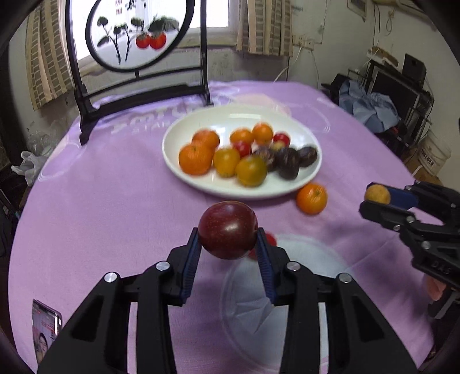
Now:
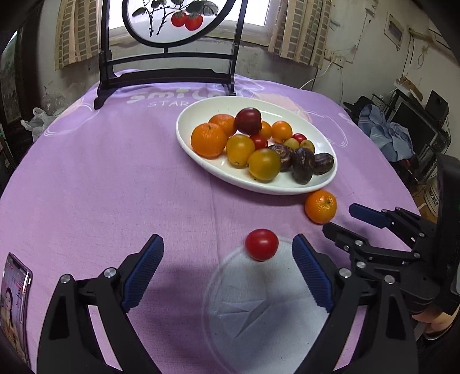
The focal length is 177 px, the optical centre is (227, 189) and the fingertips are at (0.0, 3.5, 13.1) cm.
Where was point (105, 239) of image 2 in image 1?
[120, 267]
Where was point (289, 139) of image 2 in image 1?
[271, 139]
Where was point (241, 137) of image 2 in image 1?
[225, 149]
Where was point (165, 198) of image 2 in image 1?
[167, 221]
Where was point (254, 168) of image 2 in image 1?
[242, 176]
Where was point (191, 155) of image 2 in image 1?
[182, 178]
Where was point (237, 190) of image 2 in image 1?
[231, 200]
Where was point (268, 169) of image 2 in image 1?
[256, 175]
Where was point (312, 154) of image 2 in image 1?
[295, 151]
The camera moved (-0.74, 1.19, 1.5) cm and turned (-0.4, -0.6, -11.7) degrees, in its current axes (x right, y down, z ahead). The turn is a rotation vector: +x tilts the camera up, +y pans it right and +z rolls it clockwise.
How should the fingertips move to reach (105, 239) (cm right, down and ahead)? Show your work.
In image 1: (120, 267)
Lens distortion: too large to triangulate
Depth ≈ 14.6 cm
Right of the camera ≈ -12.6 cm
Down from the camera ≈ 5.1 cm
Offset = (right, down, depth) − fingertips = (-12.6, 5.1, 14.6) − (0.0, 3.5, 13.1) = (-12.6, 1.6, 1.5) cm
Between the fingers? no
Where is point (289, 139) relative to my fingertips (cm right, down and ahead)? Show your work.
In image 1: (271, 139)
Lens distortion: small
Corrected for the turn = (271, 139) rotated by (0.4, 0.6, 11.7) degrees = (282, 148)
Disparity in y = 148 − 139 = 9 px, too small to triangulate
Depth ≈ 25.6 cm
Right of the camera ≈ 9.7 cm
Down from the camera ≈ -7.8 cm
Offset = (right, down, depth) − fingertips = (9.7, -7.8, 25.6) − (0.0, 3.5, 13.1) = (9.7, -11.3, 12.5) cm
Between the fingers? no
